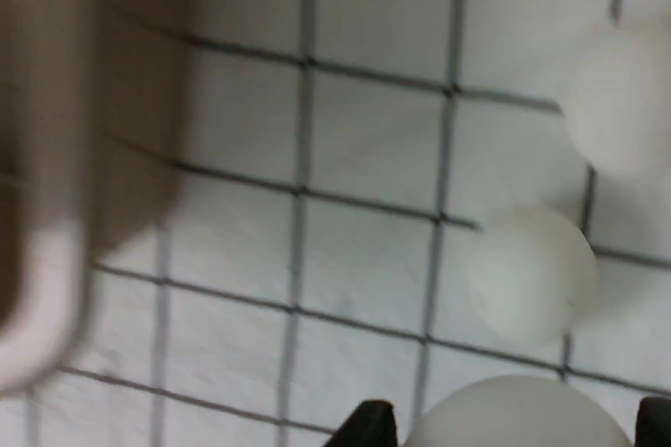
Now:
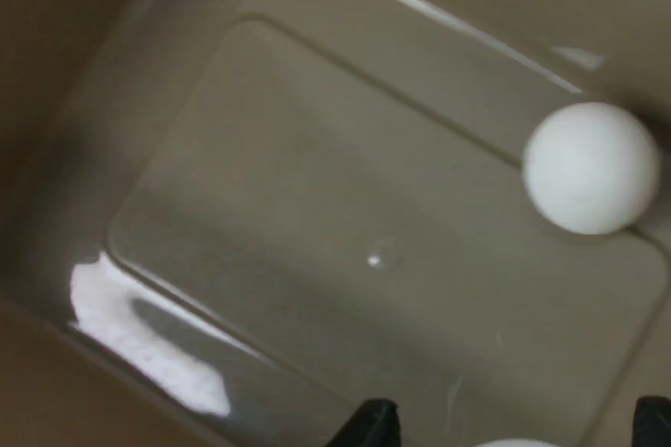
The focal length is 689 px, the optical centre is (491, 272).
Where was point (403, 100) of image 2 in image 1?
out of view
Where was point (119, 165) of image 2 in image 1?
out of view
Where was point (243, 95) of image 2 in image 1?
out of view
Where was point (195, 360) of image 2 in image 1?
out of view
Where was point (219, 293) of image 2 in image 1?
out of view
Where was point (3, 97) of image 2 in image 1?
out of view
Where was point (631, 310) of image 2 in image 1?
out of view
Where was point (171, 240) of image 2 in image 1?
out of view
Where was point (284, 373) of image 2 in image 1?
out of view
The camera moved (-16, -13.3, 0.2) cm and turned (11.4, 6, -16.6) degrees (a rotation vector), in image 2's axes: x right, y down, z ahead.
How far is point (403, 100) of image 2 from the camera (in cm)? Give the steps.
In image 1: out of view, so can't triangulate
Estimated depth: about 23.4 cm
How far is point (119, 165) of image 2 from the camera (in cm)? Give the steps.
In image 1: out of view, so can't triangulate
Estimated depth: about 23.3 cm
